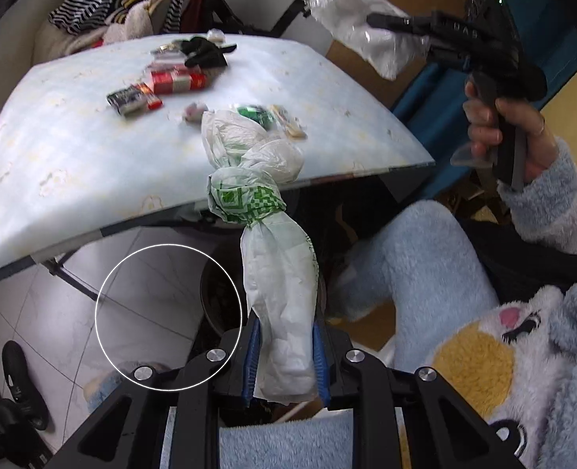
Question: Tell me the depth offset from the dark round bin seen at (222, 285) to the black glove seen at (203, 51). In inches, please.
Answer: -11

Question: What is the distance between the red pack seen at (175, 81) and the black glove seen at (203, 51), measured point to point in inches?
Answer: 3

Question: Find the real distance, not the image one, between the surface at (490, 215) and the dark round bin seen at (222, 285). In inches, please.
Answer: 61

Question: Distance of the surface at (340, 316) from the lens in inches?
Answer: 26

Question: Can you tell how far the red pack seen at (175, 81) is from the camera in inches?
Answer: 12

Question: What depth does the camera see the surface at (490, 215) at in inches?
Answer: 44

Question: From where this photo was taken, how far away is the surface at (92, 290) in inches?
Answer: 21

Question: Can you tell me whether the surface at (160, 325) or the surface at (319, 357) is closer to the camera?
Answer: surface at (319, 357)

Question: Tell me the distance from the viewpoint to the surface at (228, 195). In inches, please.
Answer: 5

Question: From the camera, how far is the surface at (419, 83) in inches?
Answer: 25

